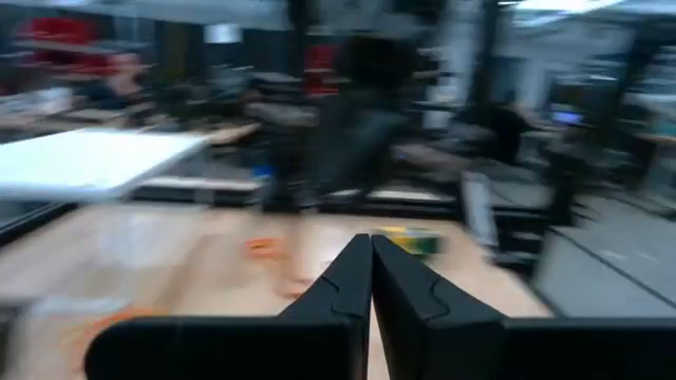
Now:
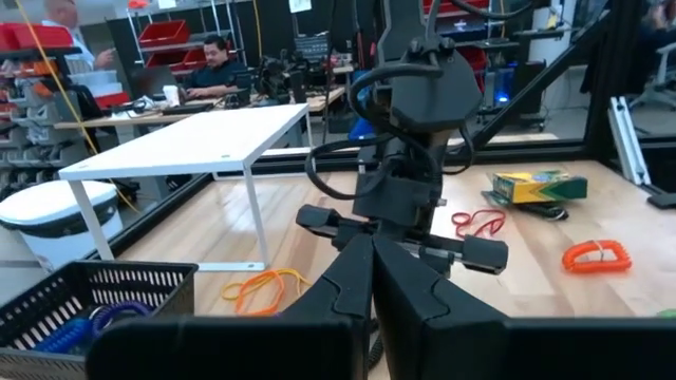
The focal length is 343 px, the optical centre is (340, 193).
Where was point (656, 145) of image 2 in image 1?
[501, 212]
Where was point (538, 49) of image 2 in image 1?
[431, 118]
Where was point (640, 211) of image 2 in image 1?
[481, 268]
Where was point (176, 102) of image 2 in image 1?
[61, 109]
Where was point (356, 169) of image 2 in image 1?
[248, 207]
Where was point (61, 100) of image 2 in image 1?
out of view
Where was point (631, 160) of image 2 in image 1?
[480, 224]
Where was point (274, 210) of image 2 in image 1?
[150, 243]
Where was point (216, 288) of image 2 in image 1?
[55, 330]
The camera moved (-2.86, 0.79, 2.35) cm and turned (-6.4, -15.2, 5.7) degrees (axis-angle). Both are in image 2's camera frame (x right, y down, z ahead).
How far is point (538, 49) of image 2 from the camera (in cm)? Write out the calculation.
Match in image 1: (431, 118)
Lens distortion: small
Without the rotation = (431, 118) rotated by (6.4, 15.2, -5.7) degrees = (532, 50)
Disparity in x = 532 - 538 = -6 px, too small to triangulate
Depth by eye ≈ 330.3 cm
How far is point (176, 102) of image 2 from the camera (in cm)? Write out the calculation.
Match in image 1: (61, 109)
Lens distortion: small
Without the rotation = (61, 109) rotated by (6.4, 15.2, -5.7) degrees = (175, 104)
Disparity in y = 104 - 102 = 2 px, too small to triangulate
Depth by eye ≈ 231.1 cm
